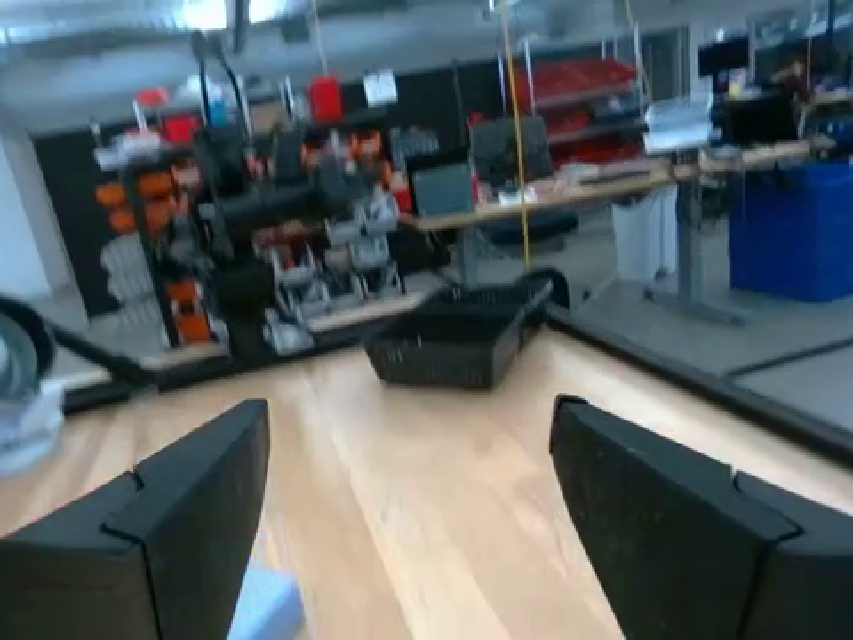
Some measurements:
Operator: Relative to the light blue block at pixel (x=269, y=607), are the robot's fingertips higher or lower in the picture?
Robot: higher
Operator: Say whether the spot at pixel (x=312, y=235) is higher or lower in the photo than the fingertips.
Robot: higher
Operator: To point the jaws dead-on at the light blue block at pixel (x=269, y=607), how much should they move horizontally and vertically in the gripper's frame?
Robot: 2.2 inches to the left, 7.7 inches down
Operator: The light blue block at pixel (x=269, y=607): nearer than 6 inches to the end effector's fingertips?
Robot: nope
